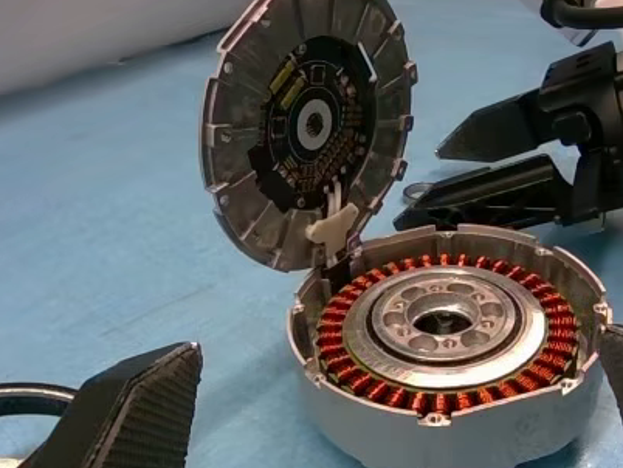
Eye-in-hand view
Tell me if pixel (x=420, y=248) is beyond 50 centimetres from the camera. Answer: nope
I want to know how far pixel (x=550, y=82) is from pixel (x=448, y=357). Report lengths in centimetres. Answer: 13.8 centimetres
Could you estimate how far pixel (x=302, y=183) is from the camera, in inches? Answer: 7.4 inches
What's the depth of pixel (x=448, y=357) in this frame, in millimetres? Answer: 172 millimetres
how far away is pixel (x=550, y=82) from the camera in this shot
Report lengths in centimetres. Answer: 25.0 centimetres
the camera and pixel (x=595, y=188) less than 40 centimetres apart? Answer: yep
